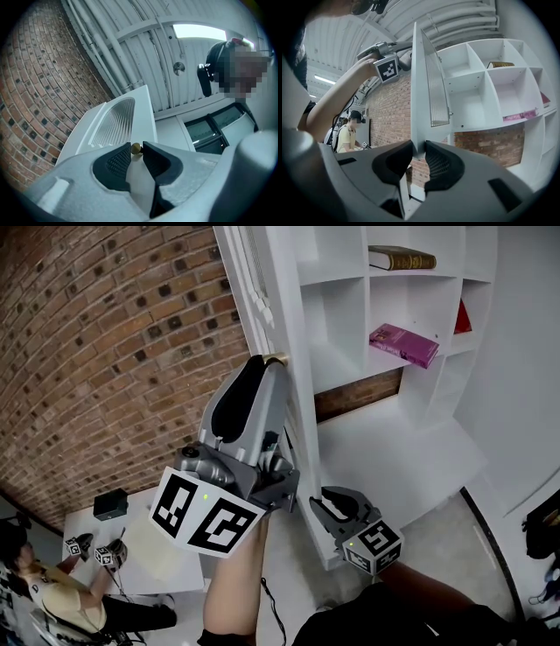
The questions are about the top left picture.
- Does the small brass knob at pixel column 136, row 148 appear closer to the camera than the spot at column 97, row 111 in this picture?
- Yes.
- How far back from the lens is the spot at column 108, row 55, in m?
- 0.672m.
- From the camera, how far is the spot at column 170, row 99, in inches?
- 59.1in.
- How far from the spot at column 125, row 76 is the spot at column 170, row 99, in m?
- 1.180m.
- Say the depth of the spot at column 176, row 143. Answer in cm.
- 112.8cm.
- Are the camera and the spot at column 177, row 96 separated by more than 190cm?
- No.
